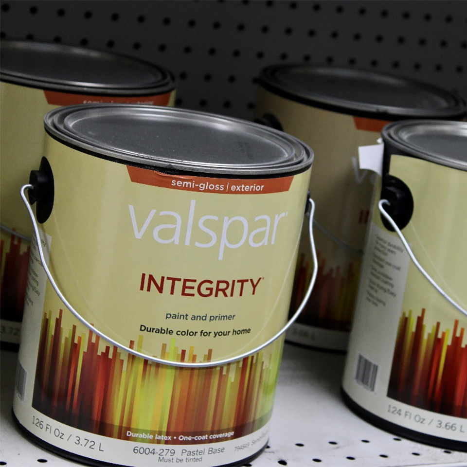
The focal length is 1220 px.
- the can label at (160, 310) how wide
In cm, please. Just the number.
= 17.8
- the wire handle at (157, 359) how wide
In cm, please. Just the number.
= 14.9
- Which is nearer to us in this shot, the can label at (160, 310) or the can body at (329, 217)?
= can label
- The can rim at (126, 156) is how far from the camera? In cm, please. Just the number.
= 70.5
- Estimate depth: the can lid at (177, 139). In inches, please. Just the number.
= 30.9
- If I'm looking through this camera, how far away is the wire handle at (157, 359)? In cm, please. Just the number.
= 73.0
